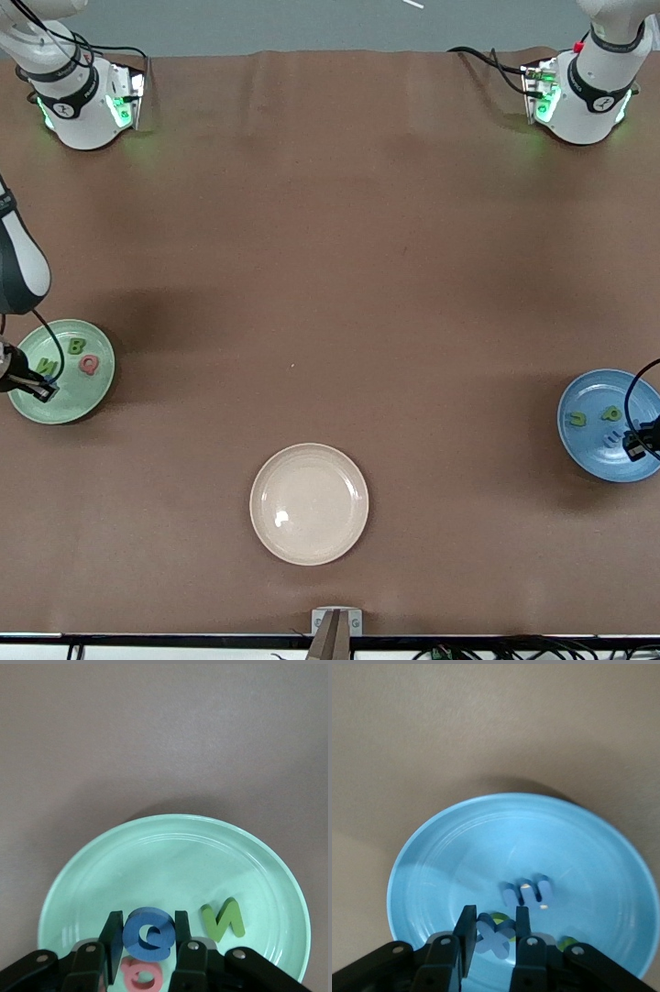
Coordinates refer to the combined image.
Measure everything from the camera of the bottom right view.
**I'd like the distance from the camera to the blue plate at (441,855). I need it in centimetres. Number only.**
20.2

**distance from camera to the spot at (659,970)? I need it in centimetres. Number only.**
21.2

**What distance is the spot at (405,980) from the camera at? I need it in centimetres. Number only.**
10.7

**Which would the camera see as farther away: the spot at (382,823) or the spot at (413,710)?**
spot at (382,823)

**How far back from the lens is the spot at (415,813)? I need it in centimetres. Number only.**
20.8

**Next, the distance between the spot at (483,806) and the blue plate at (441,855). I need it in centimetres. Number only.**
5.4

